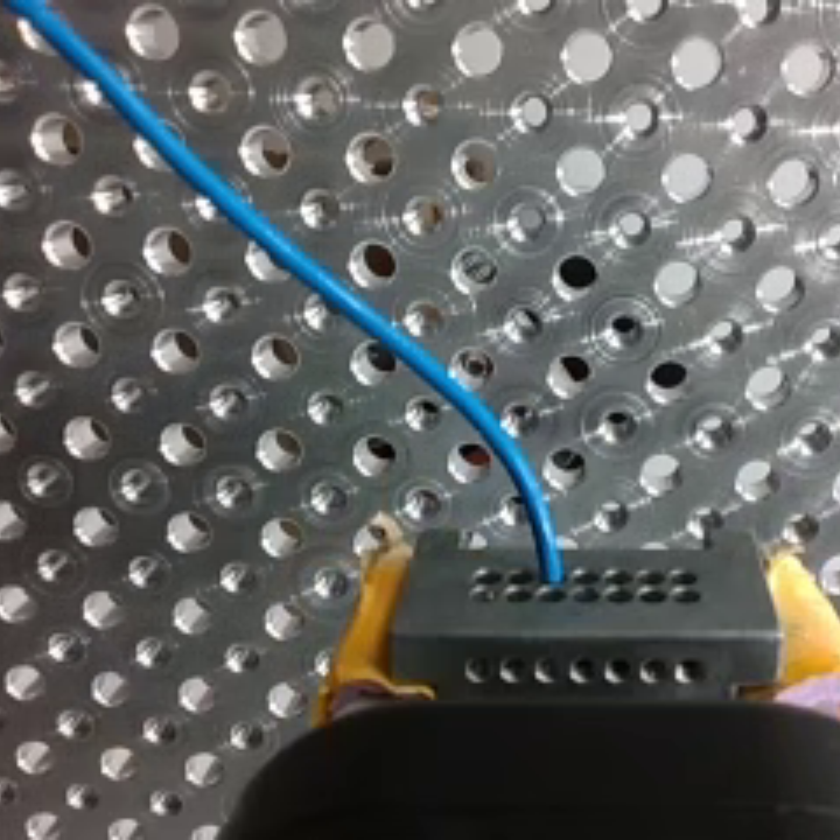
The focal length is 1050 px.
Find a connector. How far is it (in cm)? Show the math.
Location: (586, 607)
Opposite edges: (397, 614), (775, 614)
Size in pixels = 775 − 397 = 378 px
Physical size ≈ 4.2 cm
Depth = focal length × physical size / size in pixels = 1050 × 4.2 / 378 = 11.7 cm
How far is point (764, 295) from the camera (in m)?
0.208
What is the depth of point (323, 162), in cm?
20.2
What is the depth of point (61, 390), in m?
0.219
